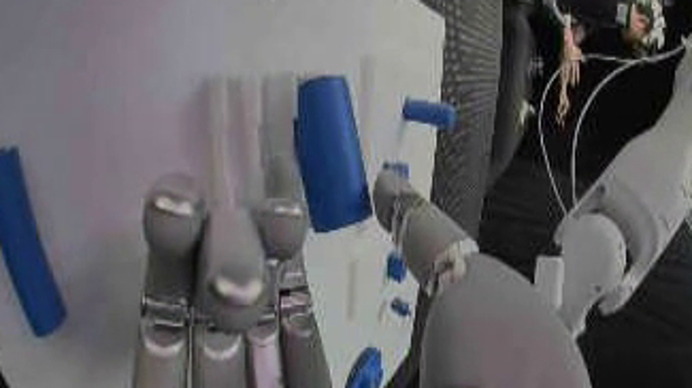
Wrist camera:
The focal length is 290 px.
7 cm wide hole, the blue cylinder pass or not
Answer: Yes.
